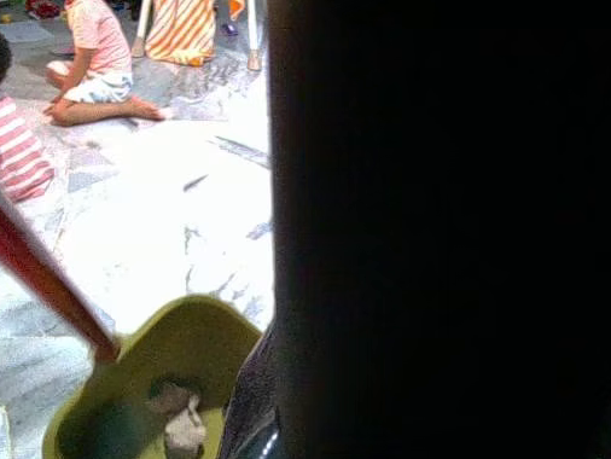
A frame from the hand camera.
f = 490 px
What's the z-distance of the point at (391, 47) from the camera? In inches, please. Round it. -> 2 inches
In this image, is the point at (388, 315) over 6 inches away from the camera? -> nope
Q: distance between the point at (321, 227) and the point at (391, 47)? In inches, please. Round it. -> 1 inch
Which of these is closer to the viewer: the point at (46, 195) or the point at (380, 298)? -> the point at (380, 298)
